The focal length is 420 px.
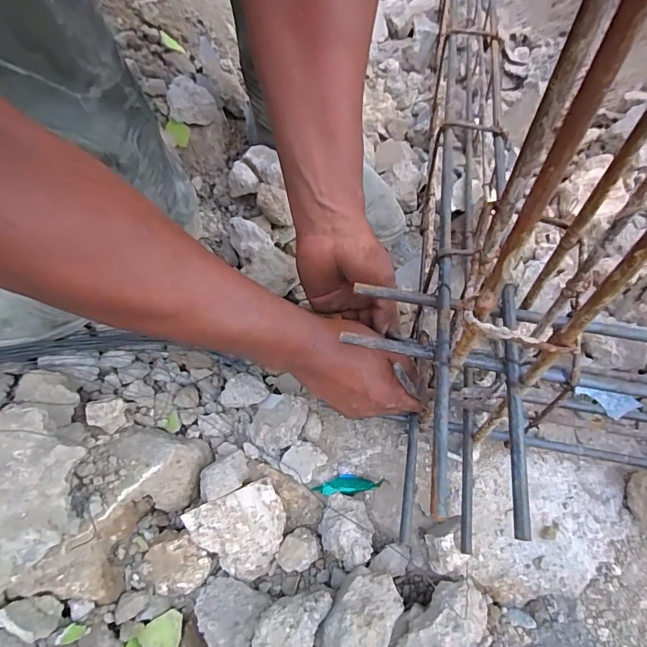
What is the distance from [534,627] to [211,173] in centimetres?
63.9

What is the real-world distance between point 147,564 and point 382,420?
254mm

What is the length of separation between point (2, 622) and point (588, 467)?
0.505m

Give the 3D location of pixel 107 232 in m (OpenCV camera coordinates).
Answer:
(-0.120, -0.048, 0.262)

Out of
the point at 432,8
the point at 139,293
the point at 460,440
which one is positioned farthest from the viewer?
the point at 432,8

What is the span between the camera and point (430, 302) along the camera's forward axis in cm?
34.1

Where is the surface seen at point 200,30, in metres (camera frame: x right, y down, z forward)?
(-0.163, -0.392, 0.664)

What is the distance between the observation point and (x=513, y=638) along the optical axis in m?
0.326

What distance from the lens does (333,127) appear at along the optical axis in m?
0.368

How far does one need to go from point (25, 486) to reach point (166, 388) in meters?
0.172

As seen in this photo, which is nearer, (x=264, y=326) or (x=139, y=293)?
(x=139, y=293)

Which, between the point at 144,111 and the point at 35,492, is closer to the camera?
the point at 35,492

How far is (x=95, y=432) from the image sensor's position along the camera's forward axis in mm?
387

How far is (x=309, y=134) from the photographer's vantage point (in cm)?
36.3

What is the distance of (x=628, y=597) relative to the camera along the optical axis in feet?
1.057

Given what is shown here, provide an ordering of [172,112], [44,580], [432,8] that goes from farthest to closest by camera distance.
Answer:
[432,8], [172,112], [44,580]

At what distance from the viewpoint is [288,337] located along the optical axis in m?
0.338

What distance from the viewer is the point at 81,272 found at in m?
0.252

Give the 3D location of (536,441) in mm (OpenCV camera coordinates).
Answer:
(217, 121, 398)

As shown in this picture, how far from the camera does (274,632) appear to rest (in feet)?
0.967

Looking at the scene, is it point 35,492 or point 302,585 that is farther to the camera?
point 302,585

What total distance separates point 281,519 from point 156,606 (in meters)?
0.123

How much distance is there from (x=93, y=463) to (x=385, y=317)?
0.957 feet
